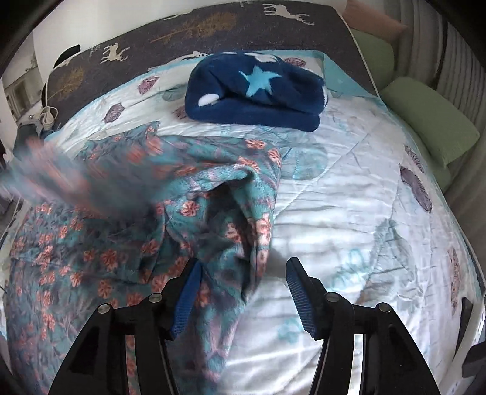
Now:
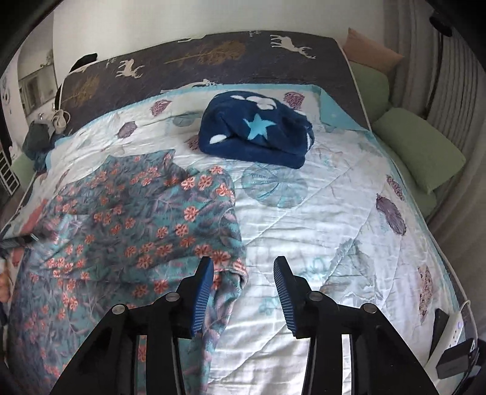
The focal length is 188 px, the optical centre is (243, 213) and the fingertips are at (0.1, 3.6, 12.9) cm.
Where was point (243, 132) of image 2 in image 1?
[239, 88]
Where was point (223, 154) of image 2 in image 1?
[217, 118]
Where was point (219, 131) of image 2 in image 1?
[209, 89]
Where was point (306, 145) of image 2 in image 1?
[322, 100]
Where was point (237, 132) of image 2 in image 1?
[233, 88]
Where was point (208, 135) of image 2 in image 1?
[195, 96]
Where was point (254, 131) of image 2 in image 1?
[255, 85]
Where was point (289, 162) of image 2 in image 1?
[301, 123]
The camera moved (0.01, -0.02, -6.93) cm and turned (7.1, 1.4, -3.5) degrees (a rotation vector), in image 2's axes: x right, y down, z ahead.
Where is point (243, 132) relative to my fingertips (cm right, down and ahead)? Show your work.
In image 1: (239, 88)
Lens distortion: too large to triangulate
Depth by eye ≈ 28.4 cm
Right of the camera ≈ -0.1 cm
Down from the camera ≈ -13.1 cm
Offset = (right, down, depth) − fingertips = (-0.1, -13.1, 28.4) − (0.1, 3.6, 12.9) = (-0.2, -16.7, 15.5) cm
If I closed now, would that point be between the fingertips? no
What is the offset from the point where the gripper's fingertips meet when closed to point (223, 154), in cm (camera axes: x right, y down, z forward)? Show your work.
In image 1: (217, 118)
Lens distortion: too large to triangulate
Depth by eye ≈ 32.0 cm
Right of the camera ≈ -3.6 cm
Down from the camera ≈ -10.5 cm
Offset = (right, down, depth) − fingertips = (-3.6, -10.5, 32.0) − (0.1, 3.6, 12.9) = (-3.7, -14.1, 19.1) cm
If I closed now, would that point be between the fingertips? no
